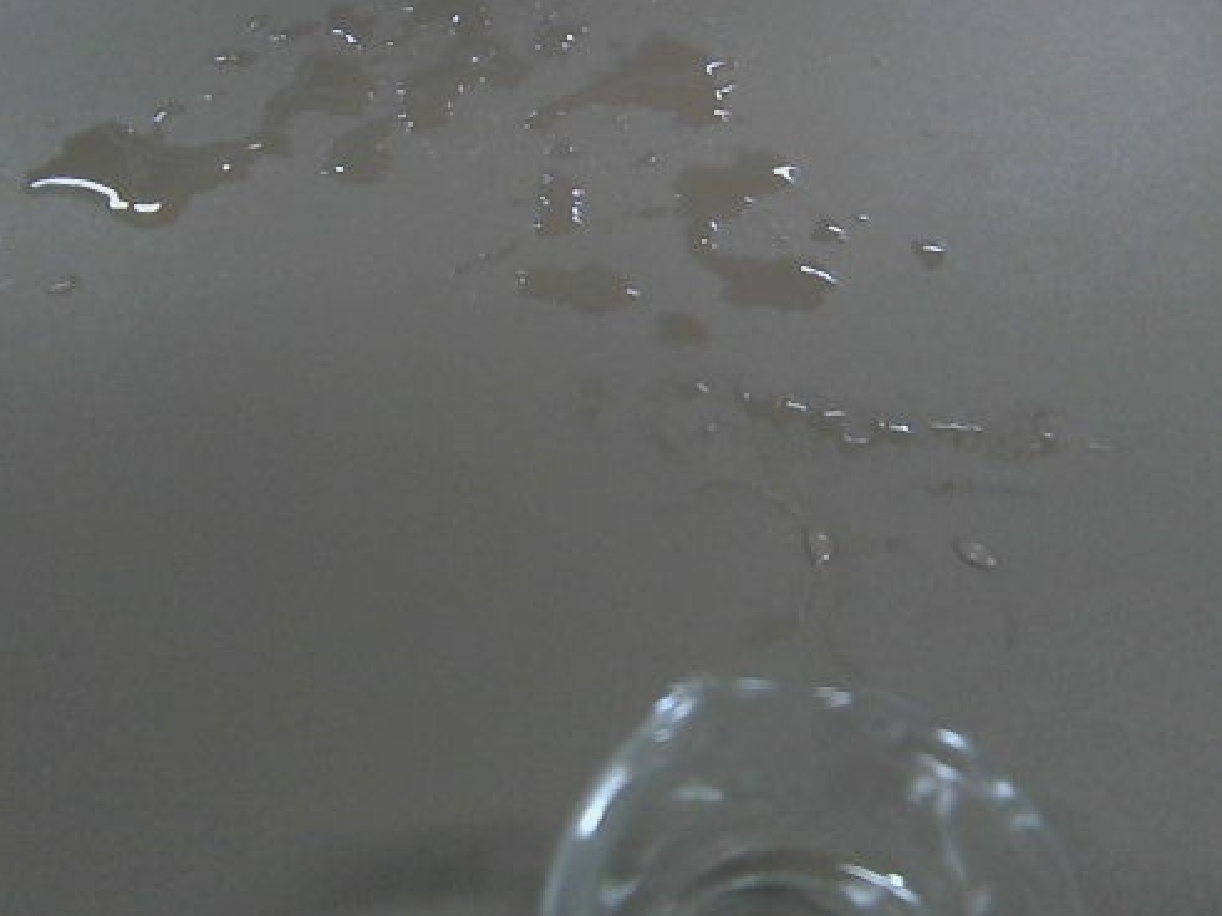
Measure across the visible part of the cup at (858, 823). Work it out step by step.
True span ≈ 7.1 cm
Endpoints: (571, 823), (1044, 823)
Apparent span = 1044 - 571 = 473 px
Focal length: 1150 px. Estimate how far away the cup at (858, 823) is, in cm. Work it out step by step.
Distance from the camera = focal length × true span / apparent span = 1150 × 7.1 / 473 = 17.3 cm
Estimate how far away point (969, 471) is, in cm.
21.6
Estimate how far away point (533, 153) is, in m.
0.285
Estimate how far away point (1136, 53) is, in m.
0.304
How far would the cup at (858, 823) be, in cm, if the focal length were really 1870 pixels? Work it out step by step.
Distance from the camera = focal length × true span / apparent span = 1870 × 7.1 / 473 = 28.1 cm
